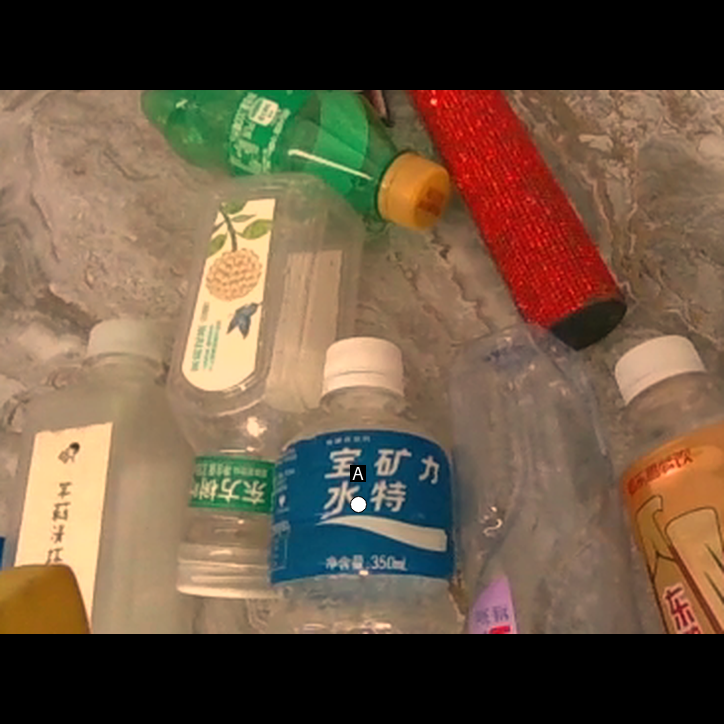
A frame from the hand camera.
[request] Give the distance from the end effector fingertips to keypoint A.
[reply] 15.6 centimetres
